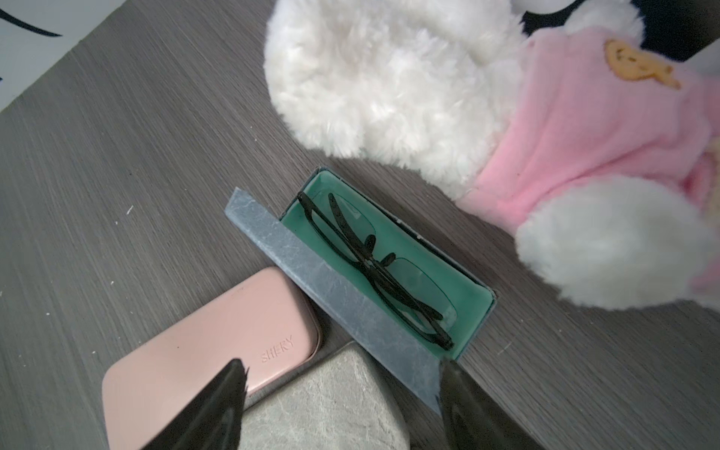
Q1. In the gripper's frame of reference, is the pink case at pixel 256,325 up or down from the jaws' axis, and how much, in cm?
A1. The gripper should go 4.8 cm down.

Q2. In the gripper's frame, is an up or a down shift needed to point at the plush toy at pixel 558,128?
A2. Go up.

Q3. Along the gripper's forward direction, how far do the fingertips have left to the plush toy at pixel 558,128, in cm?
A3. Roughly 4.9 cm.

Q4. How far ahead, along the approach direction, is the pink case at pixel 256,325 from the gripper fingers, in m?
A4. 0.065 m forward.

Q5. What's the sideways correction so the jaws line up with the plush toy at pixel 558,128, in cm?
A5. My estimate is 8.7 cm right.

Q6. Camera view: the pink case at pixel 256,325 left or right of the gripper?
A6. Left, judging by the image.

